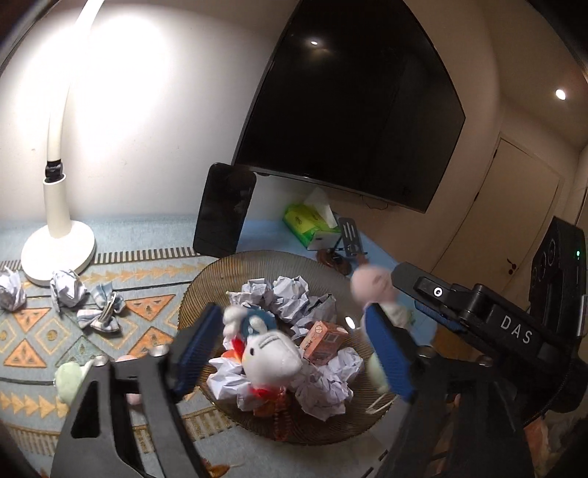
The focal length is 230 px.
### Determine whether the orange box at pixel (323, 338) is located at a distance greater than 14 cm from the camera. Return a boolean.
true

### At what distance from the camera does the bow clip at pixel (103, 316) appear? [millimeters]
184 mm or so.

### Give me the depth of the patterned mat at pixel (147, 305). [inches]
Somewhere near 9.6 in.

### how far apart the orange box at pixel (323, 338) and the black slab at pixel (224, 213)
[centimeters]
That's roughly 23.6 cm.

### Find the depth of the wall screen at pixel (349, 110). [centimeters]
It's 36.7 cm away.

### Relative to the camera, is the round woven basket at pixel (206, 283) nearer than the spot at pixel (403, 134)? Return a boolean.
true

